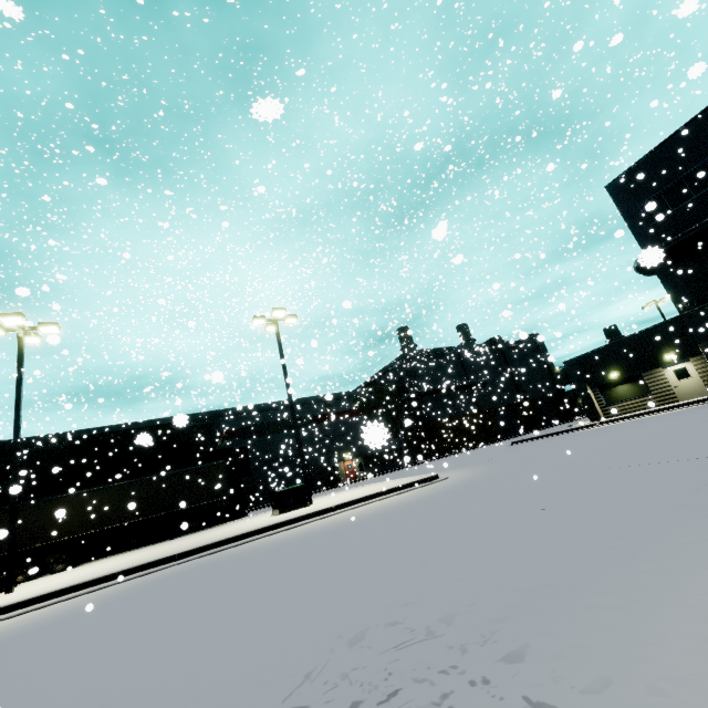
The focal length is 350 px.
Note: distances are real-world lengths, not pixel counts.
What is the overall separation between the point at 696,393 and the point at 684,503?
24482mm

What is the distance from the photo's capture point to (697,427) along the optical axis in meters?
10.0

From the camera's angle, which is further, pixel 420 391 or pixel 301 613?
pixel 420 391

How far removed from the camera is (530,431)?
54062mm

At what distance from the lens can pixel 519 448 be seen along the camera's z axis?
22.7 metres

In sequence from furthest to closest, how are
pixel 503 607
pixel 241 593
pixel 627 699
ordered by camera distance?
pixel 241 593 > pixel 503 607 > pixel 627 699

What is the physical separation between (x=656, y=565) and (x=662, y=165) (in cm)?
2885

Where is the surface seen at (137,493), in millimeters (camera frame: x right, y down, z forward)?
(-12858, 8320, 21047)

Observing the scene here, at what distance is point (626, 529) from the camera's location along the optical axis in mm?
3529

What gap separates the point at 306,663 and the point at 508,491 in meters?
6.24

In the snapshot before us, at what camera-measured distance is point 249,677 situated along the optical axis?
2.58m

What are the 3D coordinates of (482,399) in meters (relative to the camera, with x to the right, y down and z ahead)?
(20.54, 7.32, 56.41)

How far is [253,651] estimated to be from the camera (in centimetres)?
298

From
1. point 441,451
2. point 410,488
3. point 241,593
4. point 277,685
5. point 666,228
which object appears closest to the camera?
point 277,685

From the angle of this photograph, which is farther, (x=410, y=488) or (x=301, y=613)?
(x=410, y=488)

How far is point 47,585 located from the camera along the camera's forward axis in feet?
35.9

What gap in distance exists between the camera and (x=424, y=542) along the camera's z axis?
516 cm

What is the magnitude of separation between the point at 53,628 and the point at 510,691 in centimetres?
775

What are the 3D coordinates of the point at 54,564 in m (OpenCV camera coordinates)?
(-13.42, 9.45, 15.88)

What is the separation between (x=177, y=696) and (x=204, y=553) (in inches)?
350

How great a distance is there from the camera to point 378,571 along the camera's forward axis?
14.1 ft

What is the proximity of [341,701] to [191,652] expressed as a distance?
6.89 ft

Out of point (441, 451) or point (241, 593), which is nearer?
point (241, 593)
